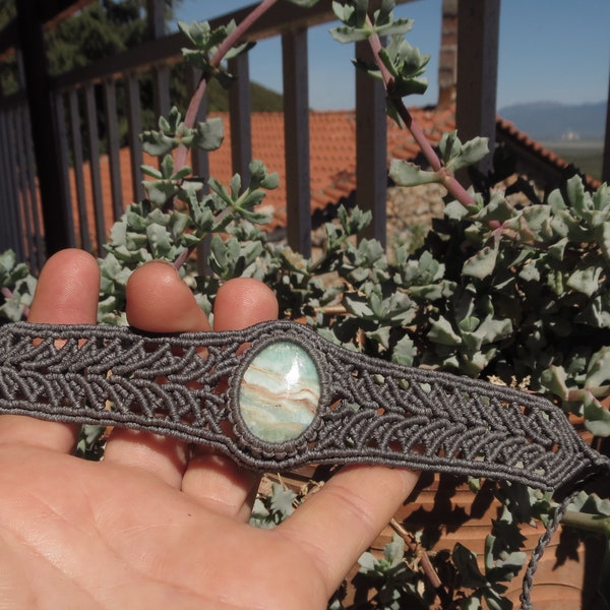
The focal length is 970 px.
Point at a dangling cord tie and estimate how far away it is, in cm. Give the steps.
Pixel: (541, 551)
Edge pixels: (521, 607), (576, 491)
Span in the image = √((576 - 521)² + (607 - 491)²) = 128 px
Real span ≈ 3.6 cm
Depth = focal length × real span / span in the image = 970 × 3.6 / 128 = 27.3 cm
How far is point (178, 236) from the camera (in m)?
0.329
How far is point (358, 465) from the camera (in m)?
0.285
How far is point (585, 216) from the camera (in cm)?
26.1
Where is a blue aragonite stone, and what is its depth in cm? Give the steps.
Pixel: (280, 392)
Edge pixels: (269, 441), (290, 342)
Span in the image = √((290 - 269)² + (441 - 342)²) = 101 px
Real span ≈ 2.9 cm
Depth = focal length × real span / span in the image = 970 × 2.9 / 101 = 27.9 cm
